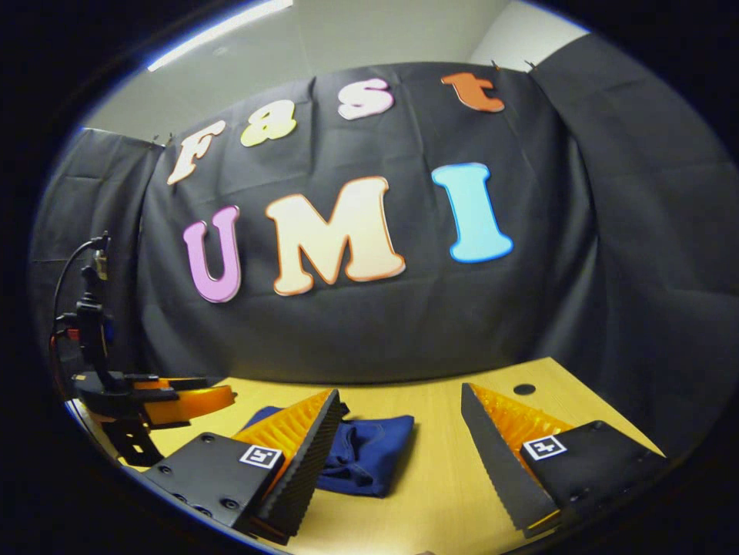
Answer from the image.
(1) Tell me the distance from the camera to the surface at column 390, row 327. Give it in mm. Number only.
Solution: 637
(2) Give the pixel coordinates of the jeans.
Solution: column 366, row 455
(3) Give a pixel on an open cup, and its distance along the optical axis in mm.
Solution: can't see any open cup
